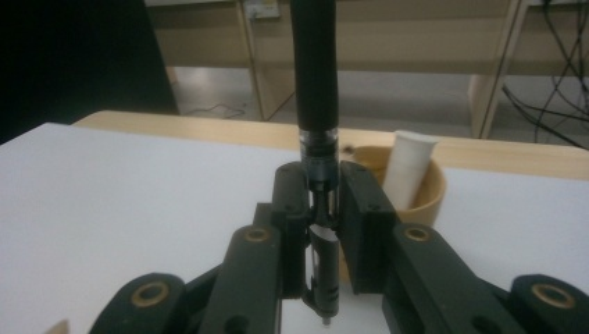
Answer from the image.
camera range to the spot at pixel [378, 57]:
1426 millimetres
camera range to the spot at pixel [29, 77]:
883 millimetres
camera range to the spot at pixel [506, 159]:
345 millimetres
